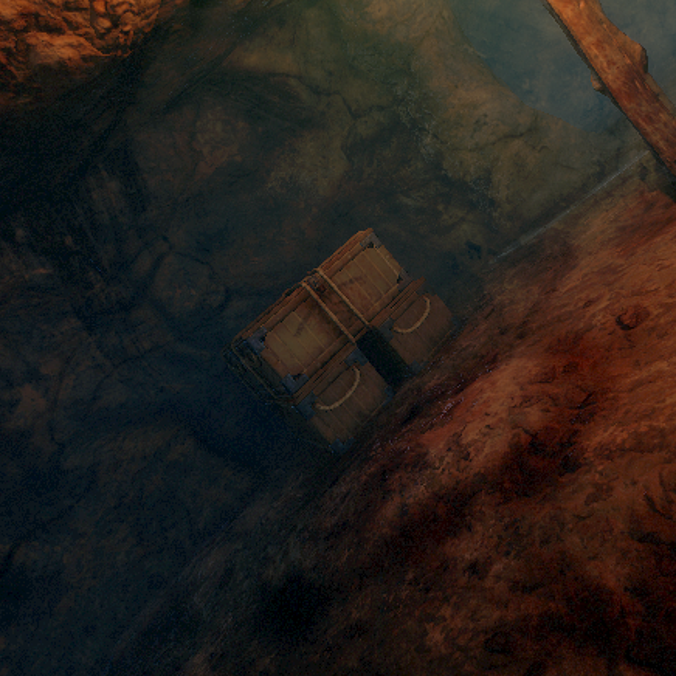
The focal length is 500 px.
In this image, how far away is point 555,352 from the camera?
390 cm

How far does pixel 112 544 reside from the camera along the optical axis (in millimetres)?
6760

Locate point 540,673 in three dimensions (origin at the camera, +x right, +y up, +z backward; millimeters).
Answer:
(755, -1239, -1908)

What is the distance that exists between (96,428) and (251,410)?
245 cm

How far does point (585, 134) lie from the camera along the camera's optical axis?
7.98 m

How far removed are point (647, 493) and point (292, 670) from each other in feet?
7.62

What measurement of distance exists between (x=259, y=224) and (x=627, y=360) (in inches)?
293

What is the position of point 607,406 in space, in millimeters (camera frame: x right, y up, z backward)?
(1577, -395, -2882)

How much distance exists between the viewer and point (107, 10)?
4017 millimetres

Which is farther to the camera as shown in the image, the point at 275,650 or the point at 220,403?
the point at 220,403

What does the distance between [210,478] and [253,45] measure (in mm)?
6617

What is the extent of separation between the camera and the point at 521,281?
597cm

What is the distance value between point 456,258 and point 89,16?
728 centimetres

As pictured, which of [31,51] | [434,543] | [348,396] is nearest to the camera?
[434,543]

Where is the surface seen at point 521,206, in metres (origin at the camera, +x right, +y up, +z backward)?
(3.11, 2.23, -8.14)

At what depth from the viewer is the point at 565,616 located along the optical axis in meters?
2.08

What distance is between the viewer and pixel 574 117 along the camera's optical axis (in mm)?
15119

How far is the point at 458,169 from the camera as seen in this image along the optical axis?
28.5 feet

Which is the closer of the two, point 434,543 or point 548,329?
point 434,543

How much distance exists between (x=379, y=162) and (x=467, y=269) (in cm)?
279

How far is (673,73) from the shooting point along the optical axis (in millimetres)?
9811

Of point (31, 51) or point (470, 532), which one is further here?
point (31, 51)

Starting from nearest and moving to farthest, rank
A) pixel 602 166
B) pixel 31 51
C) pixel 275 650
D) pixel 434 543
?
pixel 434 543
pixel 275 650
pixel 31 51
pixel 602 166
